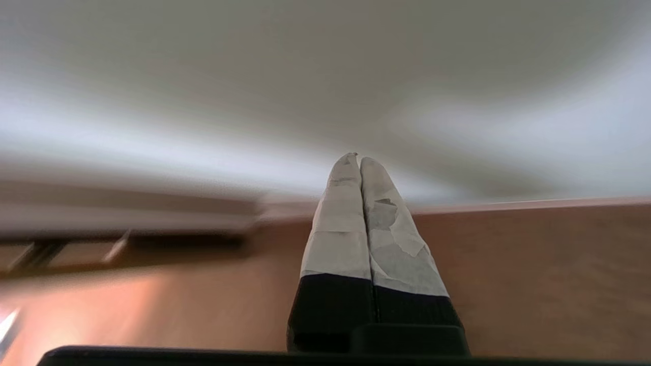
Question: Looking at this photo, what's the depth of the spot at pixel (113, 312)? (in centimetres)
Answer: 141.0 cm or so.

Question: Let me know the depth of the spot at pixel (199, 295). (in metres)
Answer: 1.163 m, roughly.

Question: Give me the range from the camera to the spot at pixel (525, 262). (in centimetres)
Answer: The depth is 69.9 cm.

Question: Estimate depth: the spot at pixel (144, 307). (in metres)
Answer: Around 1.307 m.

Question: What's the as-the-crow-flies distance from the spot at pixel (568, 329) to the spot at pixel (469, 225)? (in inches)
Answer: Just about 10.7 in.

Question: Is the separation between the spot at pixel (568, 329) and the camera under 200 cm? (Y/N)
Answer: Y.

